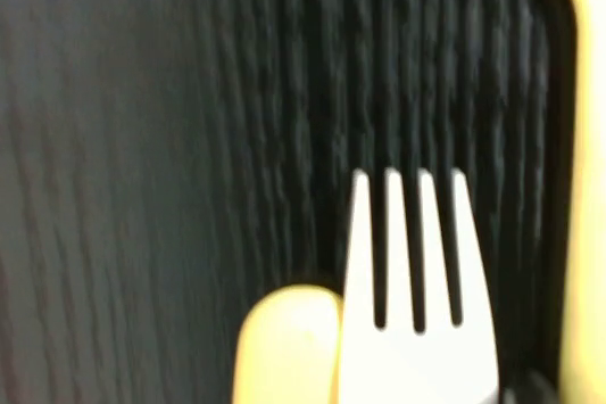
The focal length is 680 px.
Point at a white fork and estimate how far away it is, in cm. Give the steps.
Pixel: (417, 355)
Edge pixels: (342, 340), (495, 340)
Apparent size = 495 - 342 = 153 px
Actual size: about 2.5 cm
Distance = focal length * actual size / apparent size = 680 * 2.5 / 153 = 11.1 cm
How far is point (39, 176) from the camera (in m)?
0.116
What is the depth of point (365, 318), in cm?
11.1
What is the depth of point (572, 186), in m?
0.109
